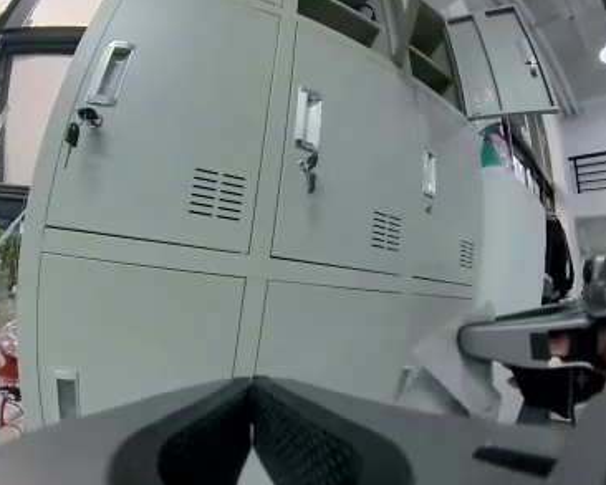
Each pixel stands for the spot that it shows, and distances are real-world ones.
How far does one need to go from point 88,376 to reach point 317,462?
1.044 ft

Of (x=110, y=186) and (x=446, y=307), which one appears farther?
(x=446, y=307)

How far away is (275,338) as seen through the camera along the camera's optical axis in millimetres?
333

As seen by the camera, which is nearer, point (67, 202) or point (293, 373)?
point (67, 202)

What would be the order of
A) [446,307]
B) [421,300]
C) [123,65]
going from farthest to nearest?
[446,307], [421,300], [123,65]

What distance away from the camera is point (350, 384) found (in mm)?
396

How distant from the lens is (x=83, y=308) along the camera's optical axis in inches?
8.48

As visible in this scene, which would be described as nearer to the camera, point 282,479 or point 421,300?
point 282,479

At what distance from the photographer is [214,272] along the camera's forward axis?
0.973 feet

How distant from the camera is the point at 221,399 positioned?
0.264ft

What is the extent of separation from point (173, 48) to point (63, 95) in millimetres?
166

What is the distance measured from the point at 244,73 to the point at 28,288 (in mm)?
417

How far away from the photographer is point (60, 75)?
2.471ft

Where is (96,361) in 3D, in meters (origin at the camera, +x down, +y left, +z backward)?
(0.147, 0.245, -0.217)

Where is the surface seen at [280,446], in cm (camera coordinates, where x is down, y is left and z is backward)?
(7.8, 0.5, -7.8)

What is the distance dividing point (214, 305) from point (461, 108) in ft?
2.791

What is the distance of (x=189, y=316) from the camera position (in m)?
0.278

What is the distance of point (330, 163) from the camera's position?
1.282ft

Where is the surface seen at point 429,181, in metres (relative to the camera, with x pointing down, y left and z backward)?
(-0.129, -0.269, -0.516)

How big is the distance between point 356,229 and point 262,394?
344 mm

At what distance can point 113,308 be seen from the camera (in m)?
0.233

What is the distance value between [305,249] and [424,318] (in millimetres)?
315

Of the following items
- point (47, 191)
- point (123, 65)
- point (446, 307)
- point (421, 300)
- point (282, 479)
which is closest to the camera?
point (282, 479)
